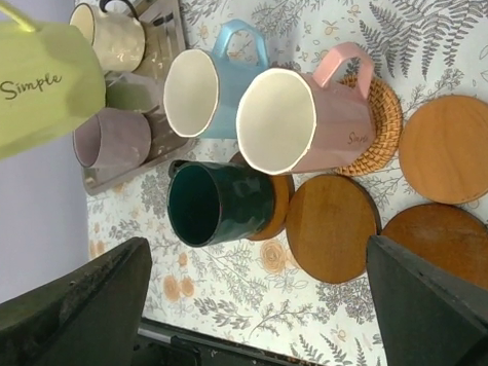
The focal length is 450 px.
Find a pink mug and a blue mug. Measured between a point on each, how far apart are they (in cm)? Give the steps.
Pink mug: pixel (296, 119), depth ≈ 36.7 cm
Blue mug: pixel (209, 78), depth ≈ 41.8 cm
Offset across the image ≈ 9.1 cm
Depth offset = 41.8 - 36.7 = 5.1 cm
Distance = sqrt(offset across the image^2 + depth offset^2) = sqrt(9.1^2 + 5.1^2) = 10.4 cm
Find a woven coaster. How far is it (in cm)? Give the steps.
Position in the image: (384, 101)
Edge pixels: (359, 175), (394, 91)
Size in pixels = sqrt((394 - 359)^2 + (175 - 91)^2) = 91 px
True size ≈ 8.3 cm
Depth = focal length * true size / size in pixels = 450 * 8.3 / 91 = 41.0 cm
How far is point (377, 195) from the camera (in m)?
0.420
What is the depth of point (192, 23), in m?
0.600
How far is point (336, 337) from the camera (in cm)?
45.9
